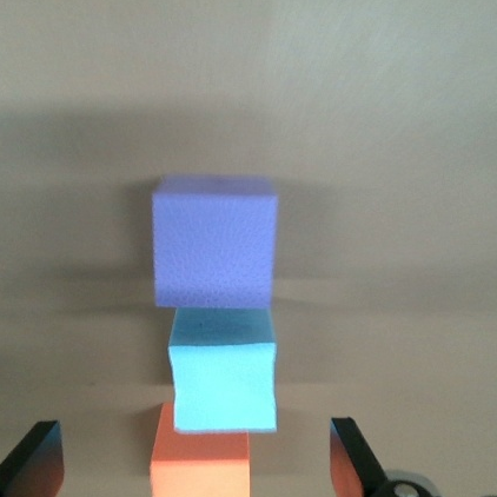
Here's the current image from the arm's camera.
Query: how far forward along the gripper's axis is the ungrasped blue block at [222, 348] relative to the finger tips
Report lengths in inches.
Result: 1.6
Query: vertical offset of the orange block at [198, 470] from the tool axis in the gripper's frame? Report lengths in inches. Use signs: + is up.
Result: -3.1
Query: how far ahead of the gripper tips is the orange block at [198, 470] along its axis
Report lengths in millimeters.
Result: 103
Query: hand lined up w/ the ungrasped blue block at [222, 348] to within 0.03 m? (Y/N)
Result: Y.
